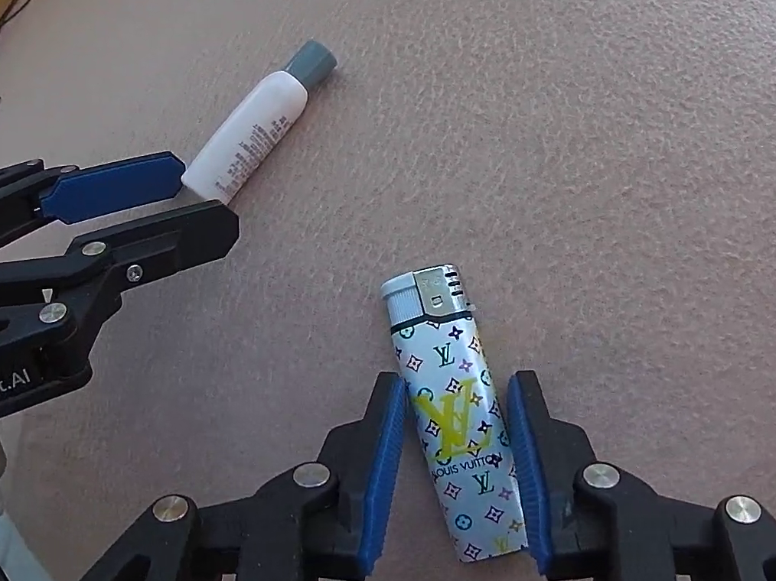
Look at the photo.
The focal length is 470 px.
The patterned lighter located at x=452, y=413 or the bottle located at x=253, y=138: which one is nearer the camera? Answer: The patterned lighter, by the look of it.
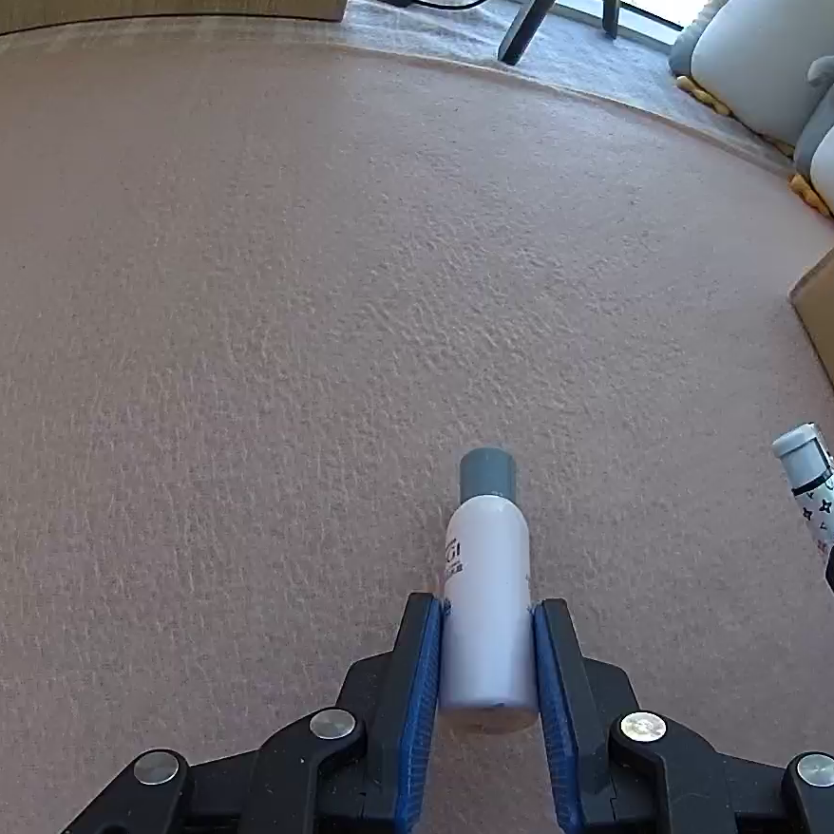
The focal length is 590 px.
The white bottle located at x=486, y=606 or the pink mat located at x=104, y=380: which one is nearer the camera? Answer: The white bottle, by the look of it.
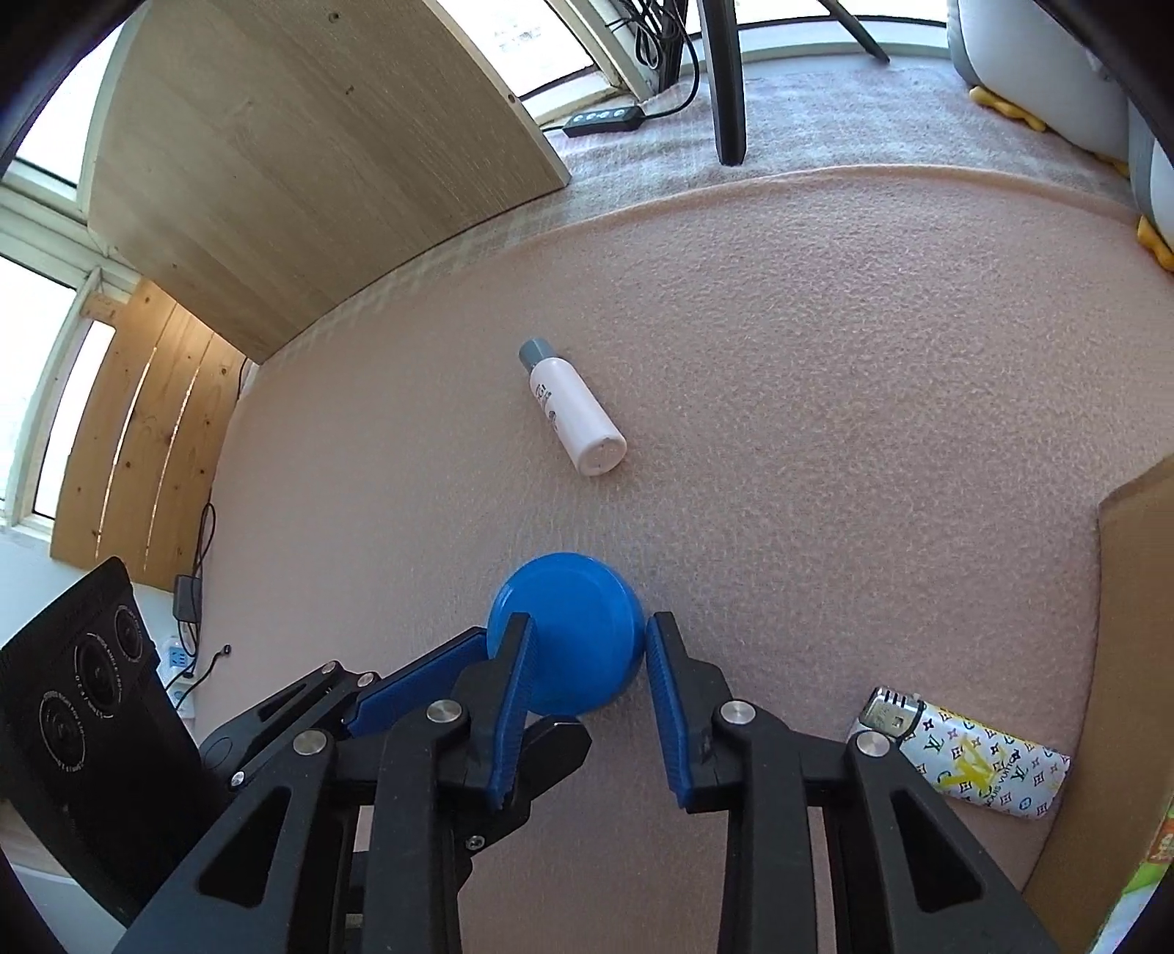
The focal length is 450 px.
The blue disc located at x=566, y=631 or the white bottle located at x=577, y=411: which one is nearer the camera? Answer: The blue disc, by the look of it.
